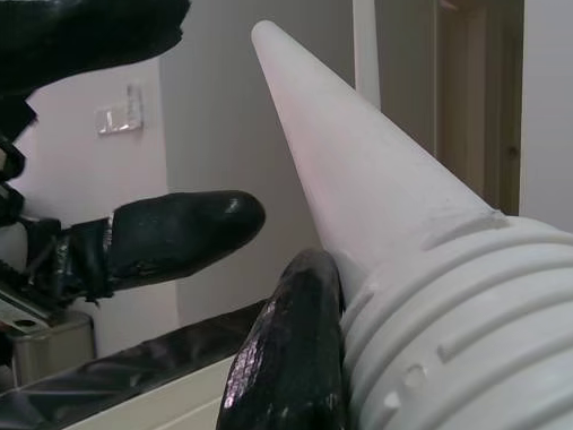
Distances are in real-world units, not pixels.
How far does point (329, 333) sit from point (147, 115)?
925 millimetres

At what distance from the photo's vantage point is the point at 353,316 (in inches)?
2.80

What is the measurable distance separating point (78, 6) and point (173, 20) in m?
0.016

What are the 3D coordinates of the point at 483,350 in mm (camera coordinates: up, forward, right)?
(-20, 66, 29)

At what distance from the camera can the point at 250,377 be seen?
6.4 cm

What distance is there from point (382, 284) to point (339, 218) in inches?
0.83

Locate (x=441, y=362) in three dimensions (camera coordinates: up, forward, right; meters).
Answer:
(-0.022, 0.068, 0.024)

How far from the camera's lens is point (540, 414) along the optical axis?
0.057m

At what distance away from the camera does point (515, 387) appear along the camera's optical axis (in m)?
0.061

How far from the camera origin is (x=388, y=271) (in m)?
0.071

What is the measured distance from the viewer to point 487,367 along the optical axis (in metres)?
0.064

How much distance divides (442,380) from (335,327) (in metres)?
0.018

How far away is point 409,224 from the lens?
0.245ft

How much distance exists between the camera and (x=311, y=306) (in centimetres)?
7.0

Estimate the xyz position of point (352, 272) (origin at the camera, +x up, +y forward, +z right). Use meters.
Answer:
(-0.010, 0.080, 0.012)

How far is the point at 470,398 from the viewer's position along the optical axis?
0.063 meters

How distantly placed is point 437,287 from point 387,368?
1.5 centimetres
